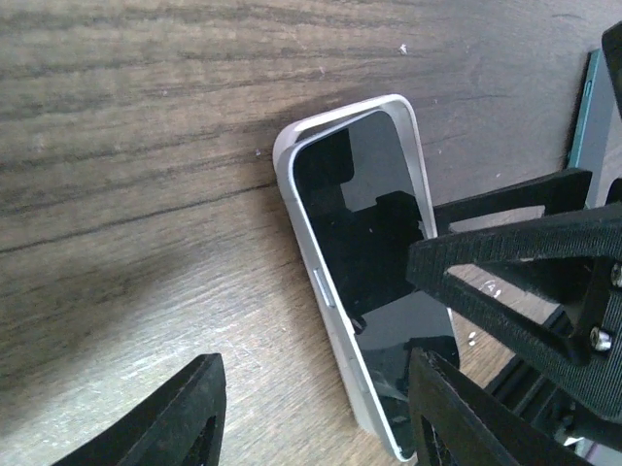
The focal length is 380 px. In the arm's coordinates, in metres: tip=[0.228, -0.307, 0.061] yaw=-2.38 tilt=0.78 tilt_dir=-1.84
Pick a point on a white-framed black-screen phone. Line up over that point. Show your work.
White-framed black-screen phone: pixel (353, 182)
Where the gripper would land: (221, 327)
Gap right in the picture: about 0.048 m
Gap up in the picture: about 0.053 m
Picture right, in the arm's axes = (cos(yaw), sin(yaw)) = (cos(-2.38), sin(-2.38)) = (-0.724, -0.690)
Picture up, in the arm's axes = (-sin(yaw), cos(yaw)) = (0.690, -0.724)
Move = gap right * picture right + gap up * picture up = 0.048 * (-0.724, -0.690) + 0.053 * (0.690, -0.724) = (0.002, -0.071) m
New position = tip + move = (0.228, -0.307) + (0.002, -0.071) = (0.230, -0.378) m
Distance to move = sqrt(0.002^2 + (-0.071)^2) = 0.071 m
Lined up before the move (within 0.02 m)? 0.071 >= 0.02, so no
